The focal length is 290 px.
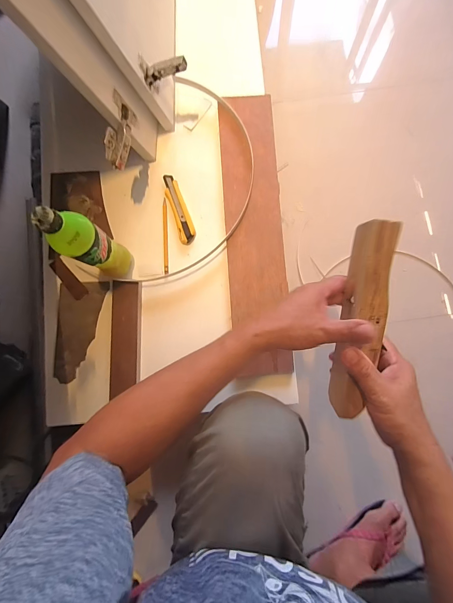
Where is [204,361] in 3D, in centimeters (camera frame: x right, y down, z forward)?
(-2.5, 6.9, 33.0)

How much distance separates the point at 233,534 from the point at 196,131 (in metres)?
0.680

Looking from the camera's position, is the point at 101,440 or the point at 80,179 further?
the point at 80,179

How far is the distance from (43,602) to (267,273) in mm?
483

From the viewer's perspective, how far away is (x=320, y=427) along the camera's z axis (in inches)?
25.59

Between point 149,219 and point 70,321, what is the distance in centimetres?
25.7

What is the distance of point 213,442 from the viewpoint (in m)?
0.319

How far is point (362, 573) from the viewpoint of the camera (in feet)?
1.694

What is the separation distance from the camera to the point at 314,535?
1.952 feet

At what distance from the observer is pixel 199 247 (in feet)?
1.923

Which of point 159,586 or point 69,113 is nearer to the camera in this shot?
point 159,586

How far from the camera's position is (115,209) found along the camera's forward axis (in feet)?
1.999

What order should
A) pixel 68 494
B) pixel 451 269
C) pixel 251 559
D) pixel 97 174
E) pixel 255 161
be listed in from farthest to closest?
pixel 451 269, pixel 97 174, pixel 255 161, pixel 251 559, pixel 68 494

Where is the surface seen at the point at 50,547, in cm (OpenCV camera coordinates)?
(-12.1, 17.1, 20.3)

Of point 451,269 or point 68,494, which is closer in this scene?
point 68,494

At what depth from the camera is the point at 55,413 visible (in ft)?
1.839

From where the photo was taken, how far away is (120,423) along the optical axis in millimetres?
298

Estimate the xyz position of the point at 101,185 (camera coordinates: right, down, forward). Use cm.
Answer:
(-25.7, -23.9, 61.5)

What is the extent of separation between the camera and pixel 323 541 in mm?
588

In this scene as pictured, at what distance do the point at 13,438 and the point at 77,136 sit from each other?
68.5cm

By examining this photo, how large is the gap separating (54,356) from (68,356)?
2.7 cm

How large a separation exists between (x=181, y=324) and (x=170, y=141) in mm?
384

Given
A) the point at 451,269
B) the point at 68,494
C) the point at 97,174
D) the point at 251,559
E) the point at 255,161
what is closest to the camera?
the point at 68,494
